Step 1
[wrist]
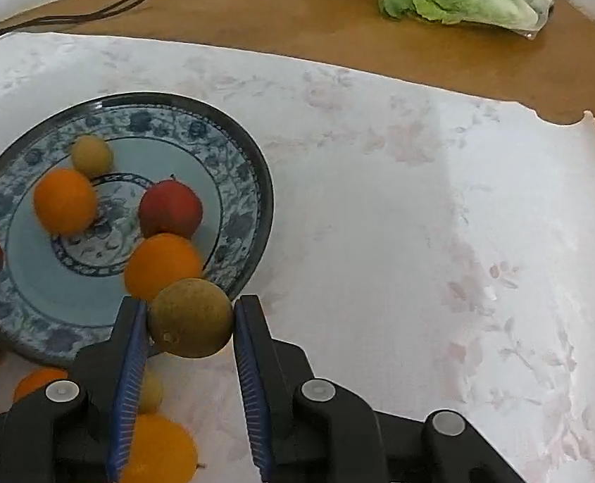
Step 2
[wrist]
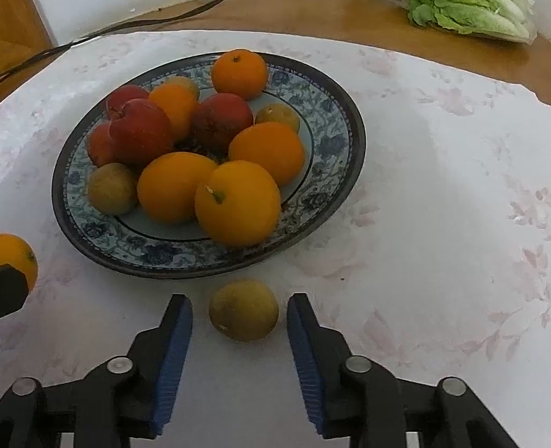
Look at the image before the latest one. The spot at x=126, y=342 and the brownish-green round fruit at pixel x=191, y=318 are 2.2 centimeters apart.
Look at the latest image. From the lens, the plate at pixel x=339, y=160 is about 15.8 centimeters away.
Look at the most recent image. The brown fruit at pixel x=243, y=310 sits 11.2 centimeters from the camera.
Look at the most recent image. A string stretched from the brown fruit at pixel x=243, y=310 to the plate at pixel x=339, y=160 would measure 8.8 centimeters.
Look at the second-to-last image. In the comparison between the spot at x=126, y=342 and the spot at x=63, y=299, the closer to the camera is the spot at x=126, y=342.
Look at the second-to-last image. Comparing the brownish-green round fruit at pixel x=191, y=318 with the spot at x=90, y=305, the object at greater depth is the spot at x=90, y=305.
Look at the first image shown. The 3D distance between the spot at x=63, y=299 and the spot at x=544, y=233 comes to 26.6 centimeters.
